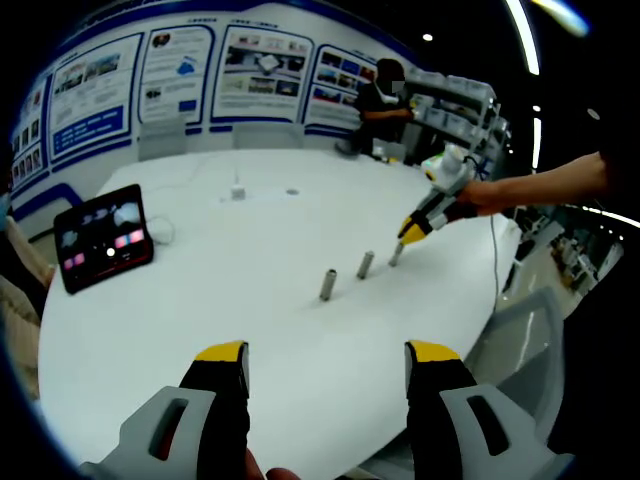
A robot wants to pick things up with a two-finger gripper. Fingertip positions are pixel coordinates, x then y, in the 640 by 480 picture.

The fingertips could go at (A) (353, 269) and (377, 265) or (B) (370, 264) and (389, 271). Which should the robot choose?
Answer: A

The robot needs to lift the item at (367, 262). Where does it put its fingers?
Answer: [[355, 262], [374, 270]]

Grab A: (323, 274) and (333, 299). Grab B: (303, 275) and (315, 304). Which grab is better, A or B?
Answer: A

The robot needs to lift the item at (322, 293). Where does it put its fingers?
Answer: [[316, 283], [339, 290]]

